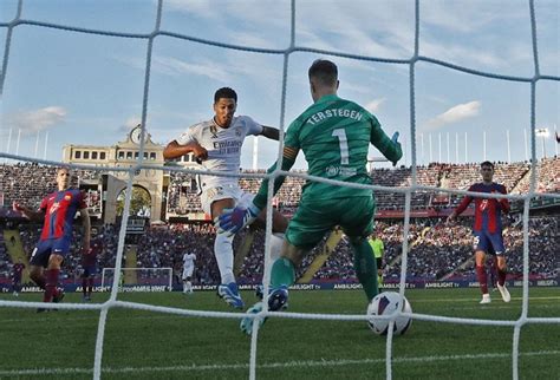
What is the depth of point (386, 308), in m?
4.133
